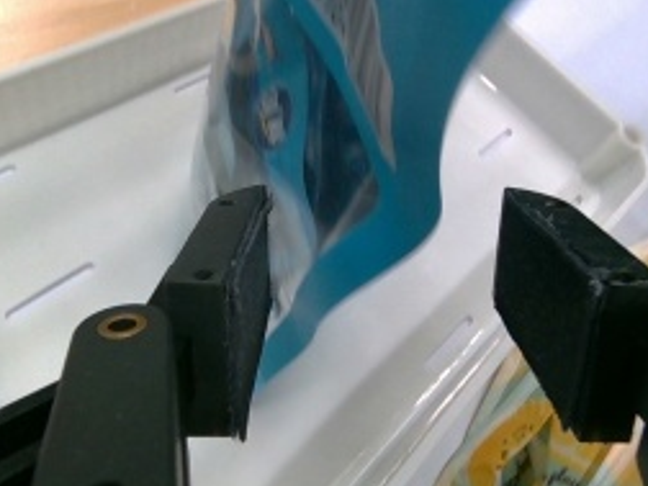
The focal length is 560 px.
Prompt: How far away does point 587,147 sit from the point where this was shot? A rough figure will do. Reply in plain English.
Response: It's 315 millimeters away.

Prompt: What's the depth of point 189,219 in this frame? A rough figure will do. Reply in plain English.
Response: It's about 242 millimeters away.

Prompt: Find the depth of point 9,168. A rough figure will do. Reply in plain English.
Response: Its depth is about 228 millimeters.

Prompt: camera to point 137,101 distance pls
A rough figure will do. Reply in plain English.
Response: Maybe 261 millimeters.

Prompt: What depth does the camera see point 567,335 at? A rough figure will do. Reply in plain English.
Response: Around 80 millimeters.

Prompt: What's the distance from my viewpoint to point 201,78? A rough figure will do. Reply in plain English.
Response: 278 millimeters or so.

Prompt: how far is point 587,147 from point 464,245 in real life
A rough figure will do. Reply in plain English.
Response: That's roughly 105 millimeters.

